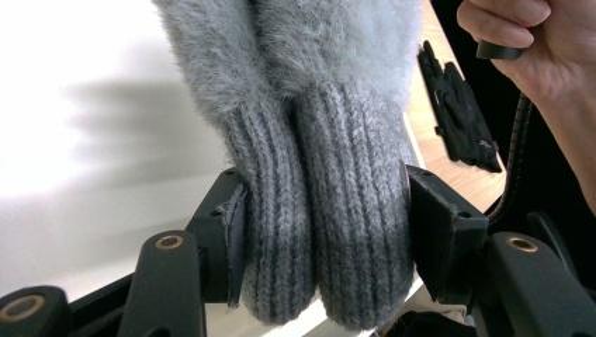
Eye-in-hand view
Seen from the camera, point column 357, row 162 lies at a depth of 77 mm.
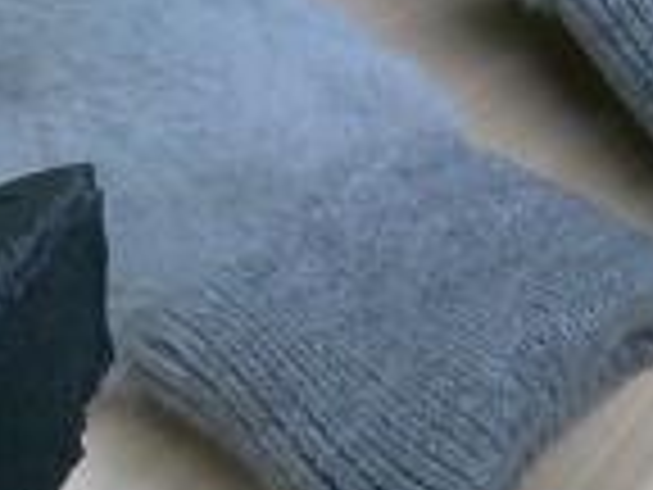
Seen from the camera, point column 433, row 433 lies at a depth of 142 mm.
